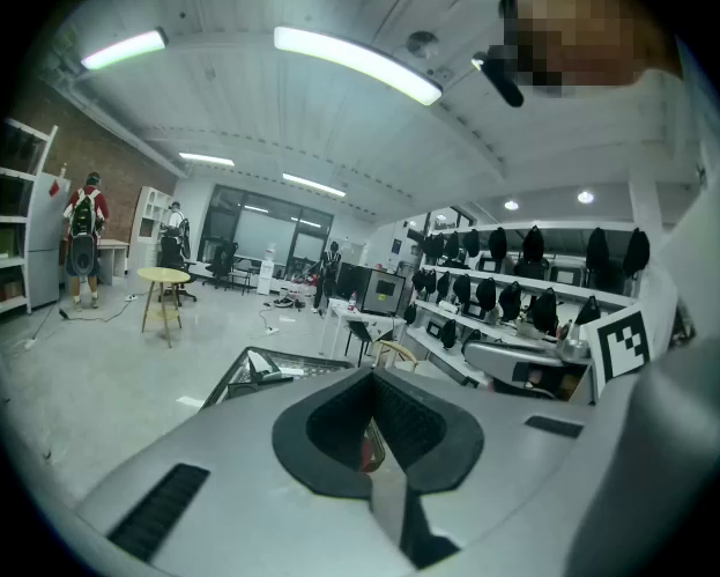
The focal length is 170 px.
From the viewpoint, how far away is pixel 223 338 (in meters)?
1.827

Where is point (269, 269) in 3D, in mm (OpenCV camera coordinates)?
(-2236, -450, 4045)

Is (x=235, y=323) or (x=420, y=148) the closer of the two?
(x=420, y=148)

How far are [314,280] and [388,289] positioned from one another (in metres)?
3.141

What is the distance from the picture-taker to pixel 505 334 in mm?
1079

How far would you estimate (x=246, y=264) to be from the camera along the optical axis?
381.3cm

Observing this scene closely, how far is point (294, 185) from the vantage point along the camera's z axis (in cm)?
400.3

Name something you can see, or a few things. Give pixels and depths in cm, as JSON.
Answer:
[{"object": "cart", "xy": [262, 369], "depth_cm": 60.9}]

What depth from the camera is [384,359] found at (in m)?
2.436

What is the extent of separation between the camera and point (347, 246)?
4409mm

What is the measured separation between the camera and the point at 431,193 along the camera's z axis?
9.087 ft

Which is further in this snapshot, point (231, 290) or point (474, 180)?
point (231, 290)

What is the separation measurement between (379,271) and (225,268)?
384.5cm

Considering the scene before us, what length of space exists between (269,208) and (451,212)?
6605mm

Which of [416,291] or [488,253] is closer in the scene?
[488,253]

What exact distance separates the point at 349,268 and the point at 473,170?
83.62 inches

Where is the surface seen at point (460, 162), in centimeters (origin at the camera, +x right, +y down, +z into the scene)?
(127.5, -161.2, 172.0)

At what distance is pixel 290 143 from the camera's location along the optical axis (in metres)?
2.187
